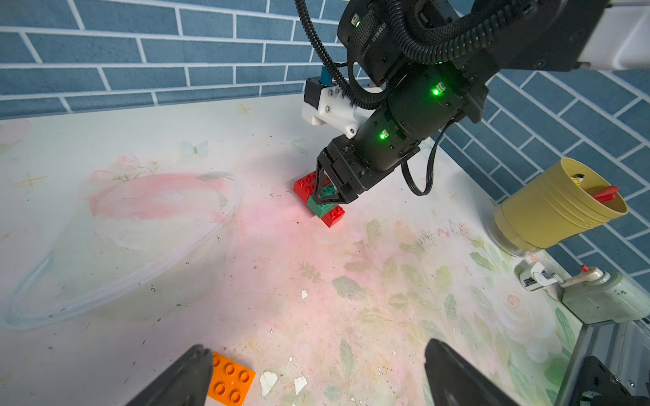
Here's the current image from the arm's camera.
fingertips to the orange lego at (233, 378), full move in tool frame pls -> left 81 mm, down 141 mm, forward 69 mm
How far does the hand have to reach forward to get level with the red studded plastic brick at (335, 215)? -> approx. 257 mm
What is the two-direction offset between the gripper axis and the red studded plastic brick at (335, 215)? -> right 27 mm, down 70 mm
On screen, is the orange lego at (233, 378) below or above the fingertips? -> below
